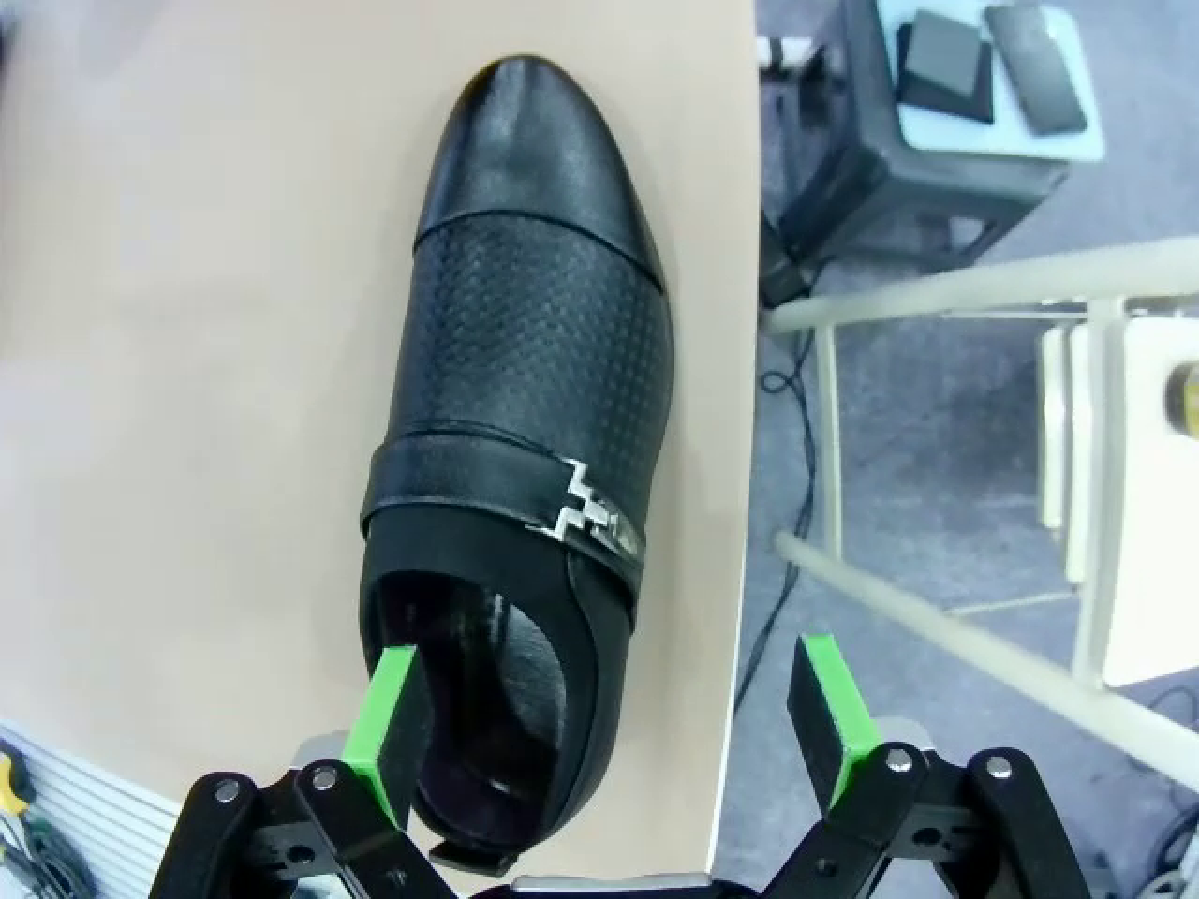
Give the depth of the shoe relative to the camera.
189mm
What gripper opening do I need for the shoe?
85mm
